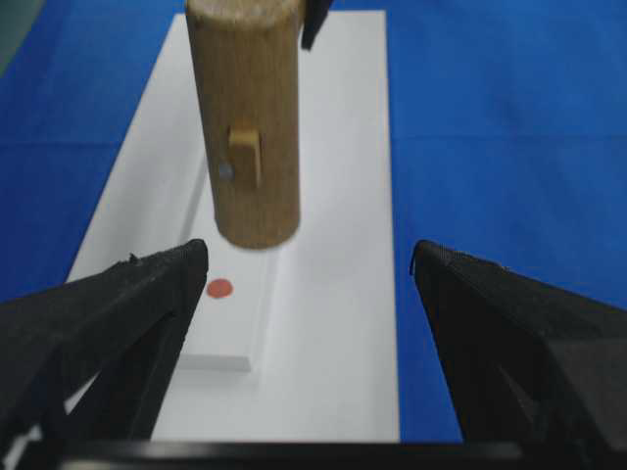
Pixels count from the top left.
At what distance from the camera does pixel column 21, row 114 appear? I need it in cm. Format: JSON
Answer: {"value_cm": 58.4}
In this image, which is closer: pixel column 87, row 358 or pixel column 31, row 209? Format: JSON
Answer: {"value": "pixel column 87, row 358"}
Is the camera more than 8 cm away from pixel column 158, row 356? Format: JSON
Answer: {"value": true}
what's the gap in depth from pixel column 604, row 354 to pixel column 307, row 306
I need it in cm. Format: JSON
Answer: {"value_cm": 32.9}
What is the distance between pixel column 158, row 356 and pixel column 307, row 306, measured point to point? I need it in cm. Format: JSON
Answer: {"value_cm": 28.4}
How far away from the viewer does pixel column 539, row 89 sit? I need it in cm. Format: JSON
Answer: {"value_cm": 56.8}
